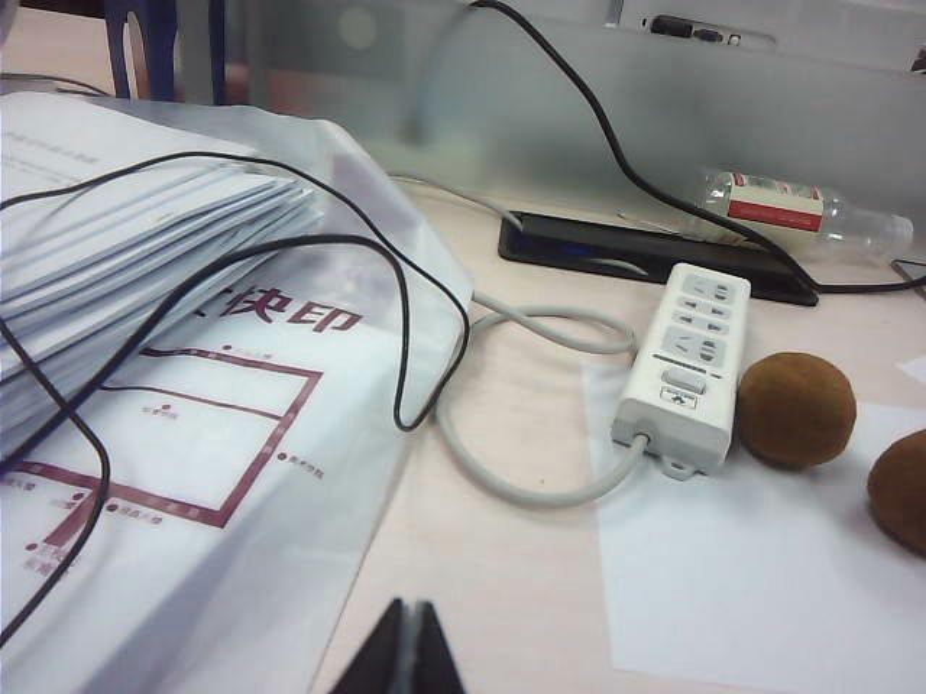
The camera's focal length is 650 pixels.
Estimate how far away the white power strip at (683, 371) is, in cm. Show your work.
Real span ≈ 5.4 cm
Opposite edges: (636, 358), (735, 385)
Span in the image = √((735 - 636)² + (385 - 358)²) = 103 px
Distance = focal length · real span / span in the image = 650 · 5.4 / 103 = 34.1 cm
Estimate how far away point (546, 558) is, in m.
0.285
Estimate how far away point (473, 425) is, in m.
0.355
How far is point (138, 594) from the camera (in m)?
0.219
